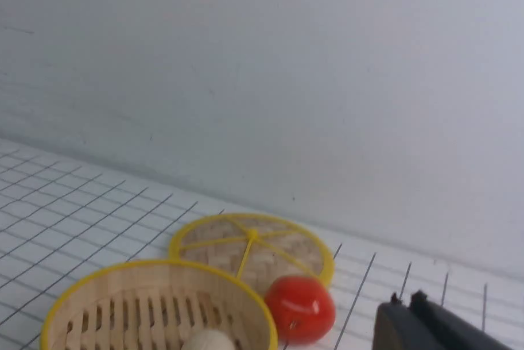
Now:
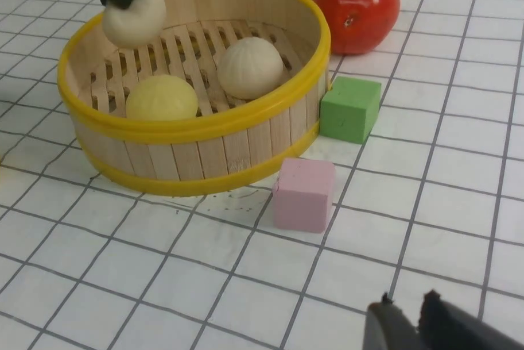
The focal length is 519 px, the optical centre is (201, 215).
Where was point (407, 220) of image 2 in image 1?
out of view
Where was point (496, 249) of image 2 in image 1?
out of view
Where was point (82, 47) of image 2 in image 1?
[67, 303]
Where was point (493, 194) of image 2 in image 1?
out of view
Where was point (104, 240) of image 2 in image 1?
out of view
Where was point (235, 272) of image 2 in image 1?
out of view
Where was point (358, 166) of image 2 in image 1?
out of view
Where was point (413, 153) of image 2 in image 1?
out of view
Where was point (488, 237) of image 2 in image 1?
out of view
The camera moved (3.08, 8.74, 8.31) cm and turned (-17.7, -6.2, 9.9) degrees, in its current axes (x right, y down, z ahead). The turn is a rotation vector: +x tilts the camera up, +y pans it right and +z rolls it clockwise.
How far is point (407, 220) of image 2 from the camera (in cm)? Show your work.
Match in image 1: out of view, so can't triangulate
Depth by eye ≈ 34.6 cm
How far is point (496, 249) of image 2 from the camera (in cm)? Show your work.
Match in image 1: out of view, so can't triangulate
Depth by eye ≈ 32.2 cm
